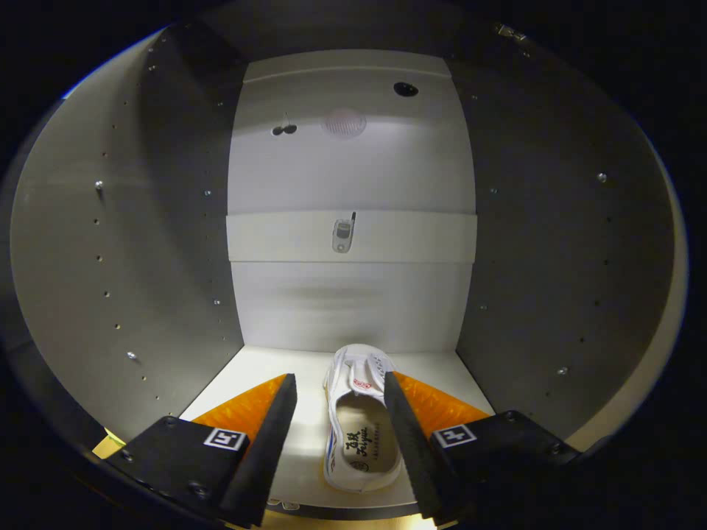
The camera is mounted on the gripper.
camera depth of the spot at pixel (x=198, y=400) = 20.1 cm
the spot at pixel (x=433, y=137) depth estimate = 27.5 cm
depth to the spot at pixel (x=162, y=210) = 18.0 cm
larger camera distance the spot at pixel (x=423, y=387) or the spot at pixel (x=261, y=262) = the spot at pixel (x=261, y=262)
